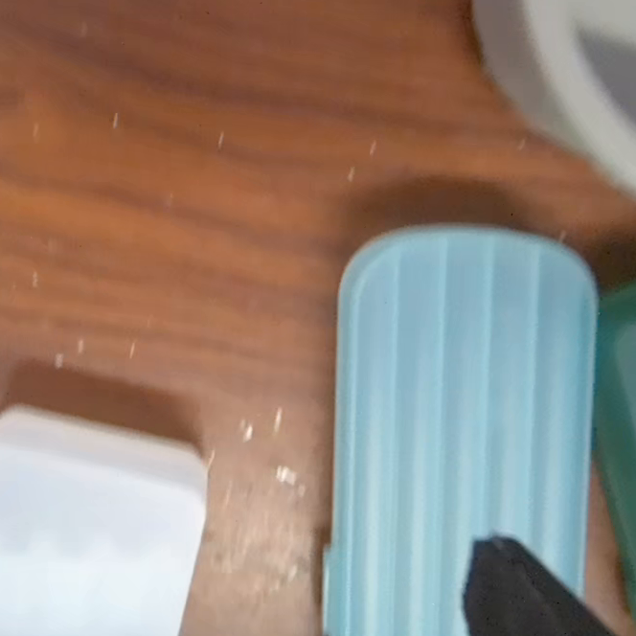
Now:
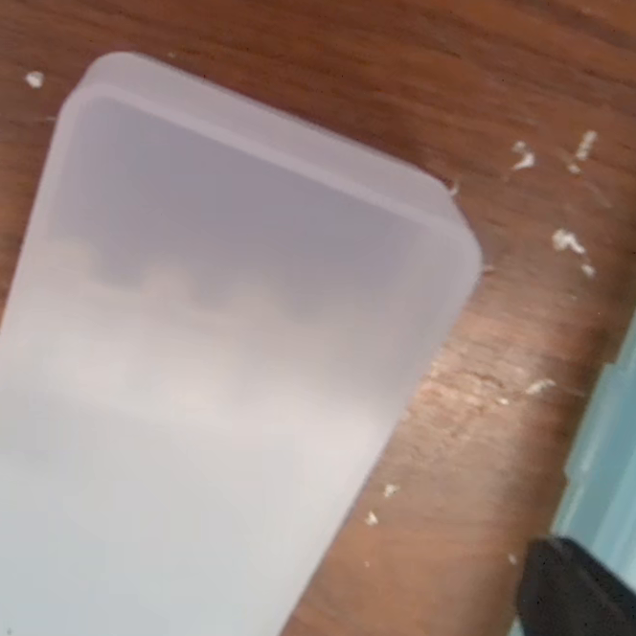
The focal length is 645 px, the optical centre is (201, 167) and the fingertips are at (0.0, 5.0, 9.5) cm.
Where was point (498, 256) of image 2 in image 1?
[249, 490]
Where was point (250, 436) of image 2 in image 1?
out of view
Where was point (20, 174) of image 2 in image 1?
out of view
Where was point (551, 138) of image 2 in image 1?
[258, 417]
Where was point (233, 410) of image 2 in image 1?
[88, 626]
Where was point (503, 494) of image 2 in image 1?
out of view
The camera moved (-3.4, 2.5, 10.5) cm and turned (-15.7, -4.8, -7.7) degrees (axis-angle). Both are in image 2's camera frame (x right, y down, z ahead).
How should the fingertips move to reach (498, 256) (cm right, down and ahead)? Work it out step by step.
Match in image 1: (249, 490)
Lens distortion: small
With the camera's turn undone = (249, 490) rotated by (15.7, 4.8, 7.7) degrees = (268, 300)
Disparity in x = 268 - 498 = -230 px
Pixels from centre = 268 - 201 = 67 px
Depth = (focal length * move right - pixels from centre * move ahead) / disparity = (645 * (-3.4) - 67 * 10.5) / (-230) = (-2193 - 703.5) / (-230) = -2896.5 / (-230) = 12.6 cm
Right of the camera = (x - centre x) * depth / focal length = (498 - 201) * 12.6 / 645 = 5.8 cm
Down from the camera = (y - centre y) * depth / focal length = (256 - 167) * 12.6 / 645 = 1.7 cm
From the fingertips = (right, down, depth) - fingertips = (5.8, 1.7, 12.6) - (0.0, 5.0, 9.5) = (5.8, -3.3, 3.1) cm
If I closed now, would that point be between the fingertips? no
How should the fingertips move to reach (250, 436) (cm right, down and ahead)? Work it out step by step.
Match in image 1: out of view, so can't triangulate
Estimated depth ≈ 11.2 cm
Right of the camera ≈ 0.9 cm
Down from the camera ≈ 4.4 cm
From the fingertips = (right, down, depth) - fingertips = (0.9, 4.4, 11.2) - (0.0, 5.0, 9.5) = (0.9, -0.6, 1.7) cm
If I closed now, would that point be between the fingertips? no
